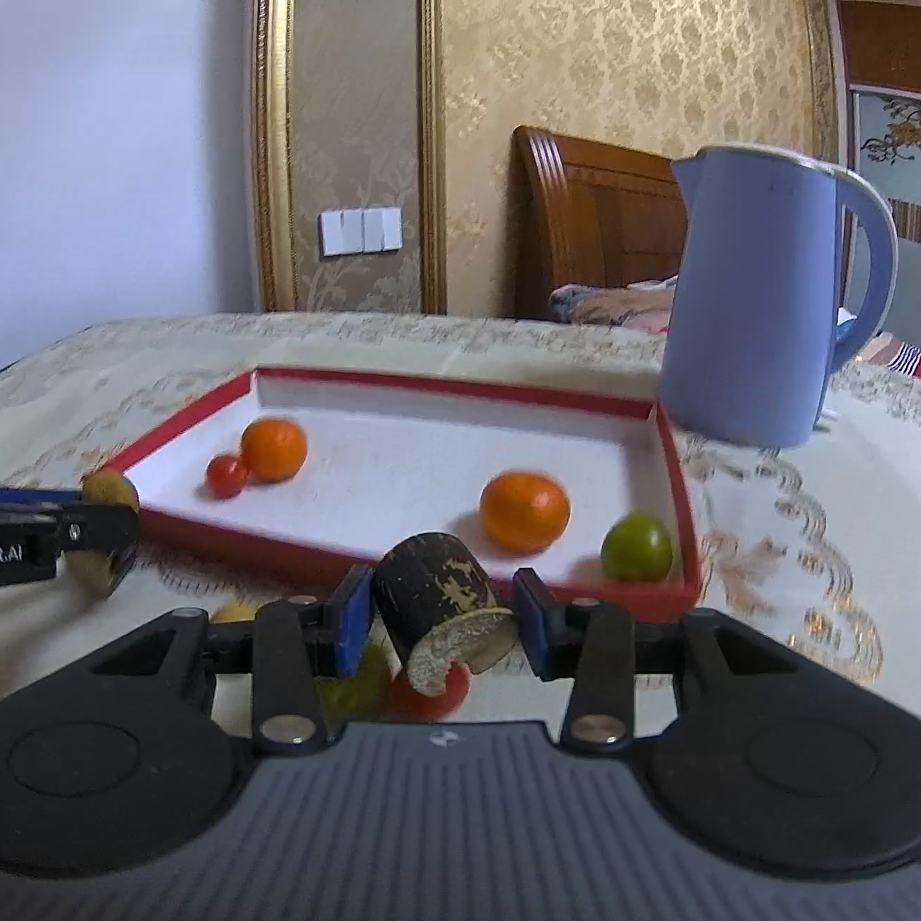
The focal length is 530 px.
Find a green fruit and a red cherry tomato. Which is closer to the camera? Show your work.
Green fruit: pixel (636, 551), depth ≈ 22.0 cm
Red cherry tomato: pixel (227, 475), depth ≈ 29.8 cm
Comparison: 22.0 < 29.8
Closer to the camera: green fruit
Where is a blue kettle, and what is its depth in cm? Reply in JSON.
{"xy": [754, 350], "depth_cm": 34.4}
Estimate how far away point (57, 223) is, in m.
0.754
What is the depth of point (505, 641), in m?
0.122
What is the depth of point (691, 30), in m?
1.262
